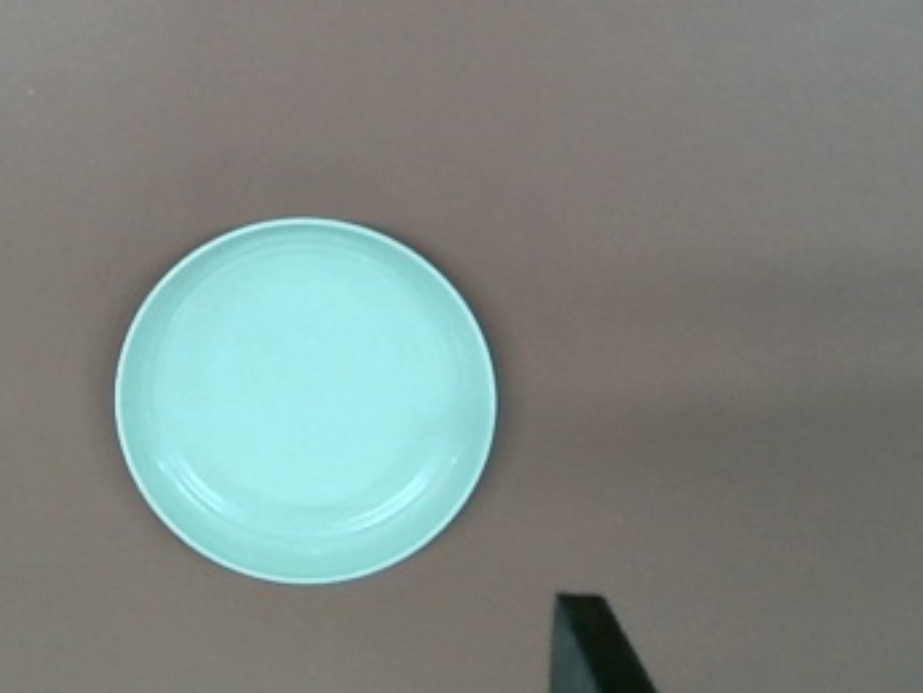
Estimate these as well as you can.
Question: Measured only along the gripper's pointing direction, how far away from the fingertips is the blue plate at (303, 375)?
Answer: approximately 15.3 in

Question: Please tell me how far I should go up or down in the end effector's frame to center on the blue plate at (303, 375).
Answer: 2.3 in down

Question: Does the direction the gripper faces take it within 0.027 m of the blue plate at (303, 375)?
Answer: no

